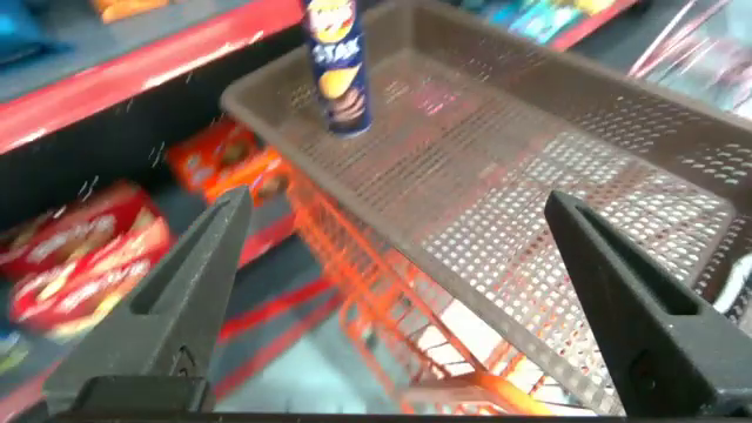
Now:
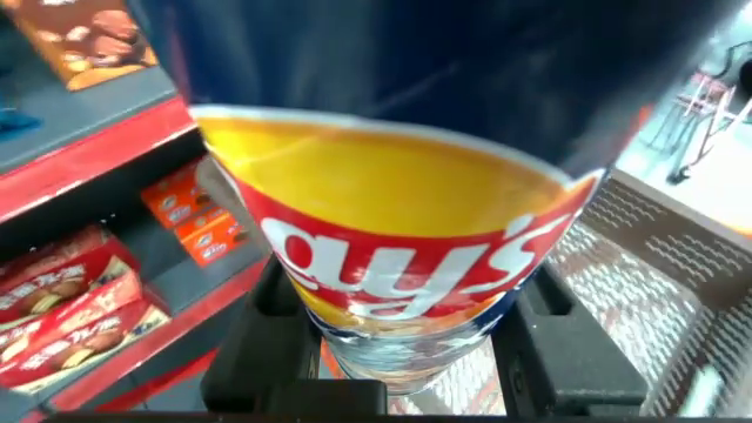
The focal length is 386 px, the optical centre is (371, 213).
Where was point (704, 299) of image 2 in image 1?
[750, 214]
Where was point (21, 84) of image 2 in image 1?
[58, 16]
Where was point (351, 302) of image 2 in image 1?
out of view
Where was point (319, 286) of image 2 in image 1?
out of view
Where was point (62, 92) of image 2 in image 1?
[97, 23]
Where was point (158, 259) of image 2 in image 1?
[183, 216]
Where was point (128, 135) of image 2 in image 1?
[158, 60]
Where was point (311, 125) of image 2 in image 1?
out of view
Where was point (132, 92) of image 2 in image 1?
[161, 22]
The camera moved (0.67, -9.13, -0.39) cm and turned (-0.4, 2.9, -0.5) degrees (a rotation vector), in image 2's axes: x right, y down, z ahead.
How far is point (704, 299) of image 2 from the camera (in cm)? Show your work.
Match in image 1: (750, 214)
Lens distortion: small
Without the rotation = (750, 214) rotated by (0.4, -2.9, 0.5) degrees = (713, 214)
Parallax in y = 214 - 299 = -85 px
Pixels from centre = 214 - 213 = 1 px
Depth = (focal length * move down - pixels from centre * move ahead) / parallax = (386 * (-9.13) - 1 * (-0.39)) / (-85) = (-3524.18 - (-0.39)) / (-85) = -3523.79 / (-85) = 41.5 cm
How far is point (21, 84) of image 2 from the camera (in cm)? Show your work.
Match in image 1: (58, 16)
Lens distortion: small
Without the rotation = (58, 16) rotated by (0.4, -2.9, 0.5) degrees = (25, 1)
Parallax in y = 1 - 84 = -83 px
Pixels from centre = 1 - 213 = -212 px
Depth = (focal length * move down - pixels from centre * move ahead) / parallax = (386 * (-9.13) - (-212) * (-0.39)) / (-83) = (-3524.18 - 82.68) / (-83) = -3606.86 / (-83) = 43.5 cm
